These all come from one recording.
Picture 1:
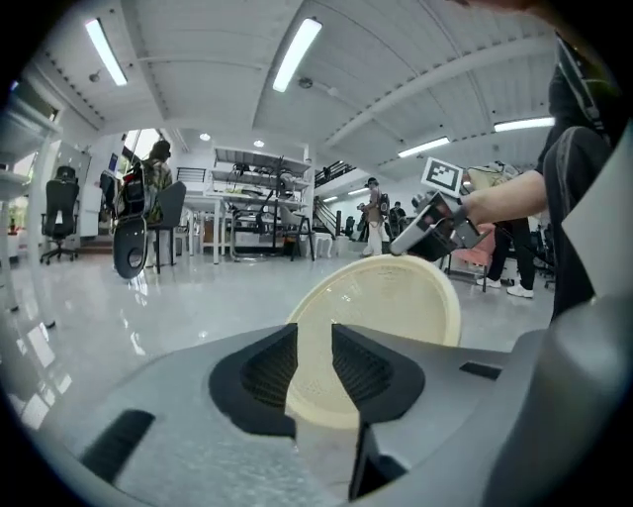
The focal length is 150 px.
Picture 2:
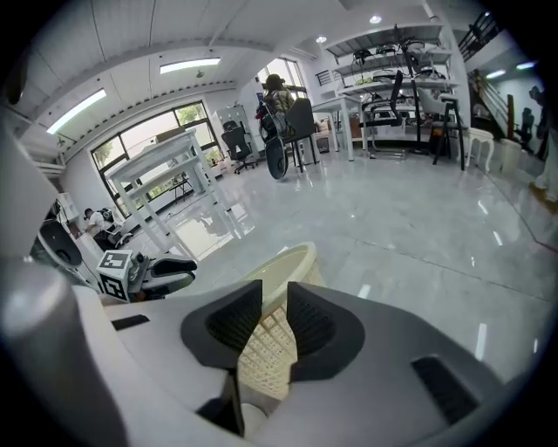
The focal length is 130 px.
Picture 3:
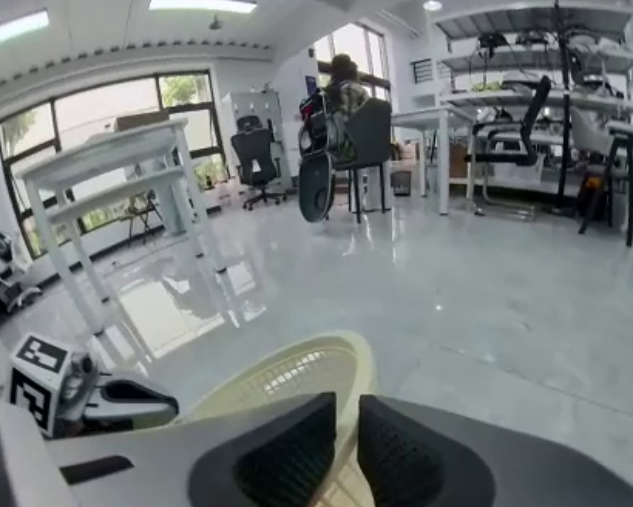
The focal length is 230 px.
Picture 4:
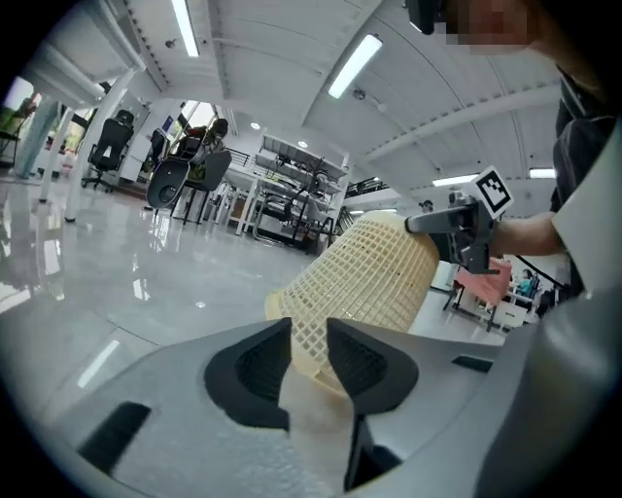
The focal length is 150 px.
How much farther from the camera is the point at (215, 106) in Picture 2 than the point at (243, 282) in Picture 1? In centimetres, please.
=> 215cm
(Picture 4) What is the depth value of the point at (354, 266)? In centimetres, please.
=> approx. 20cm
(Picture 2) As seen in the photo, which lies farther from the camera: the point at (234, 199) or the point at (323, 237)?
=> the point at (234, 199)
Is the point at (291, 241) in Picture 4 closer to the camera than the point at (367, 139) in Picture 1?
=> yes
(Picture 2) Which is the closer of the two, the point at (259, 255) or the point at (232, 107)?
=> the point at (259, 255)
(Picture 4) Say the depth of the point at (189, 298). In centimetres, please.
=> approx. 30cm
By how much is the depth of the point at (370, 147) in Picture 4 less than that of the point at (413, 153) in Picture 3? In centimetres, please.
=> 386cm
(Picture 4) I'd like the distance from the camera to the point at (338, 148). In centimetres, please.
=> approx. 336cm
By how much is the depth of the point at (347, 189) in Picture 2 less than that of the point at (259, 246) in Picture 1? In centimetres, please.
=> 176cm
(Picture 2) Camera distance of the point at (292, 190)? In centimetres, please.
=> approx. 118cm
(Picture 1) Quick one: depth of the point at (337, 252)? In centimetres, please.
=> approx. 325cm
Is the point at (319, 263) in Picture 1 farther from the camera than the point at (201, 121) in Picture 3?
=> no
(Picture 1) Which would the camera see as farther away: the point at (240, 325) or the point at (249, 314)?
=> the point at (249, 314)
